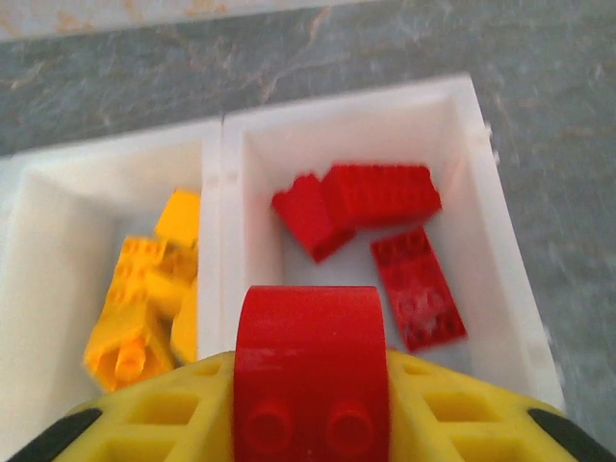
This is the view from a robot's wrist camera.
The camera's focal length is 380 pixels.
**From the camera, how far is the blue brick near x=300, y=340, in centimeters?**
no blue brick in view

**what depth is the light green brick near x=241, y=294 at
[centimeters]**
no light green brick visible

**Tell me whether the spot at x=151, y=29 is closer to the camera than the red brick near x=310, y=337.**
no

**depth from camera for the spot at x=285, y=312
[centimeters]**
8

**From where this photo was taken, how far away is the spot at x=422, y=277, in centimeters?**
20

